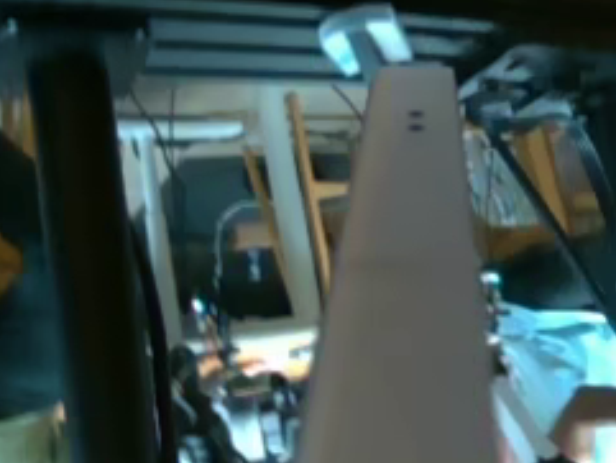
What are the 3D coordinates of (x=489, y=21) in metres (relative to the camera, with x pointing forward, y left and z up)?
(0.290, -0.065, 0.074)

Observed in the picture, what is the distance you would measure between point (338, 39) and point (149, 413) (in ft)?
0.426

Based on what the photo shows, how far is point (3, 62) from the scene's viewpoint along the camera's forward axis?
0.819 feet

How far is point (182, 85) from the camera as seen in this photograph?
11.60 inches

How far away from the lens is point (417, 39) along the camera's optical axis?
294 millimetres

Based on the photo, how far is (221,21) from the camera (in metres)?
0.261

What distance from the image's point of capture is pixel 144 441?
0.765 feet

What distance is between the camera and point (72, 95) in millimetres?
246

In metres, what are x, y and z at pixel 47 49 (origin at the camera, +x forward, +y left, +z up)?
(0.246, 0.073, 0.052)

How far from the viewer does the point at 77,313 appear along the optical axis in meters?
0.237

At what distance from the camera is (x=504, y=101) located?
33.4 cm

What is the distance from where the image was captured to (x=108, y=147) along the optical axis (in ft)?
0.816

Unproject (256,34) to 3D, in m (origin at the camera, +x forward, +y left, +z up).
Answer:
(0.271, 0.016, 0.063)
